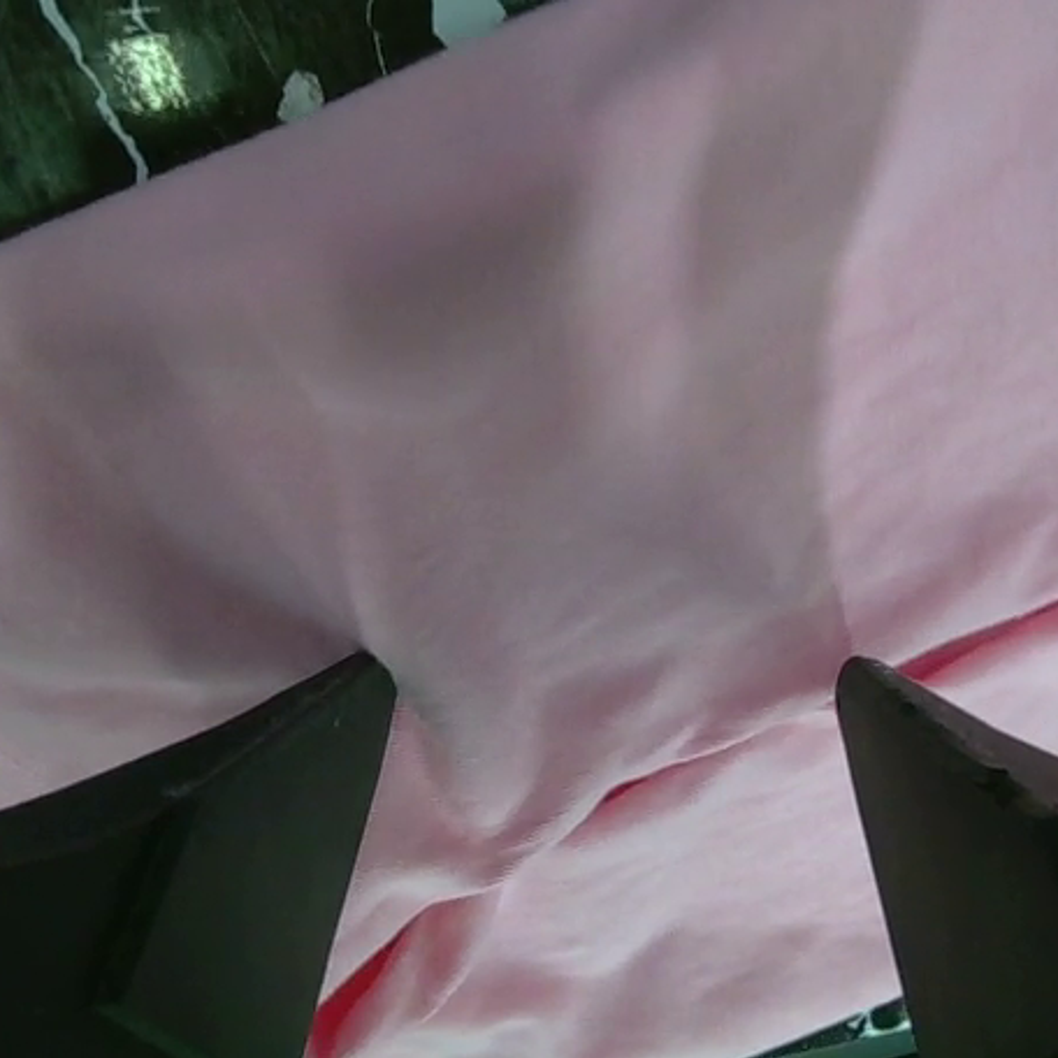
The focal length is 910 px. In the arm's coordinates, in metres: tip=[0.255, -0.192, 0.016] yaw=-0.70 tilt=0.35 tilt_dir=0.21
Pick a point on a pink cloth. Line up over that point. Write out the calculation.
Pink cloth: at (657, 358)
Where the gripper would land: (606, 682)
Offset right in the image ~ 0.008 m
Offset up in the image ~ 0.055 m
Image right, in the arm's axes = (cos(yaw), sin(yaw)) = (cos(-0.70), sin(-0.70)) = (0.765, -0.644)
Image up, in the arm's axes = (-sin(yaw), cos(yaw)) = (0.644, 0.765)
Move = offset right * image right + offset up * image up = 0.008 * (0.765, -0.644) + 0.055 * (0.644, 0.765) = (0.042, 0.037) m
Target = tip + move = (0.255, -0.192) + (0.042, 0.037) = (0.297, -0.155) m
Length of the move = sqrt(0.042**2 + 0.037**2) = 0.056 m
Lined up before moving (within 0.02 m)? 0.056 >= 0.02, so no
